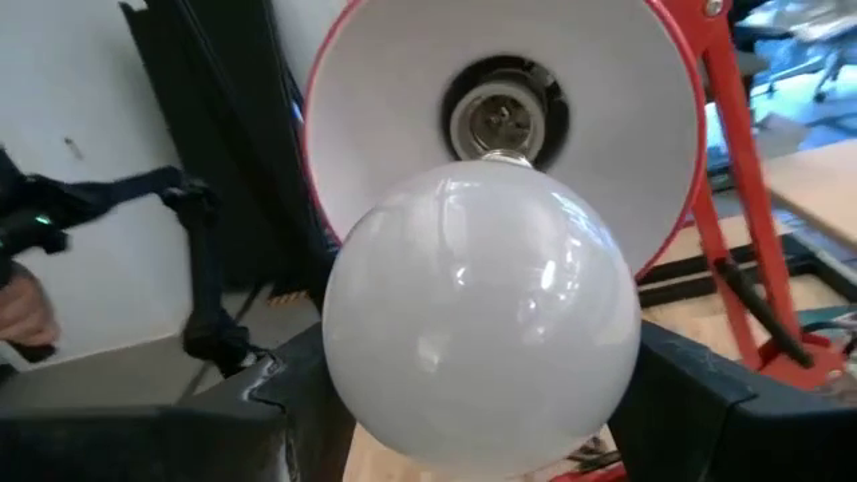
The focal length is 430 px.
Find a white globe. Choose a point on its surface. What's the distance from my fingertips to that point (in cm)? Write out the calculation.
Where the fingertips would meet: pixel (478, 316), depth ~ 10.9 cm
White globe: pixel (484, 305), depth ~ 6.9 cm
Forward = object depth - fingertip depth = 6.9 - 10.9 = -4.0 cm
Right of the fingertips ~ -0.3 cm
Down from the fingertips ~ -0.8 cm
Total distance = sqrt(forward**2 + right**2 + down**2) = sqrt((-4.0)**2 + (-0.3)**2 + (-0.8)**2) = 4.1 cm
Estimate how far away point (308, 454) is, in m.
0.067
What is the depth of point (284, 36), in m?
2.768
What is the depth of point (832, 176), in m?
0.806
